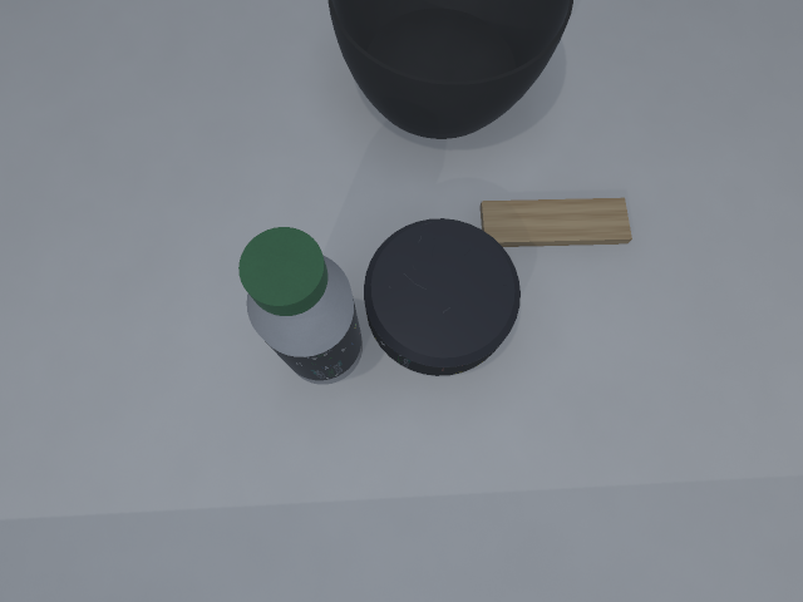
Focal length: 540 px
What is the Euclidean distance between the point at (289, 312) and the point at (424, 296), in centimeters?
About 11 cm
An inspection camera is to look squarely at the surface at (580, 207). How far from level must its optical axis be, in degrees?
About 90°
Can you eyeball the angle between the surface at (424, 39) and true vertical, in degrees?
About 90°
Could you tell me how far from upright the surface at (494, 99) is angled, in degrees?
About 7°
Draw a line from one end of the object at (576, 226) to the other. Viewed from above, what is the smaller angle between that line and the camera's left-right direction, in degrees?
About 2°
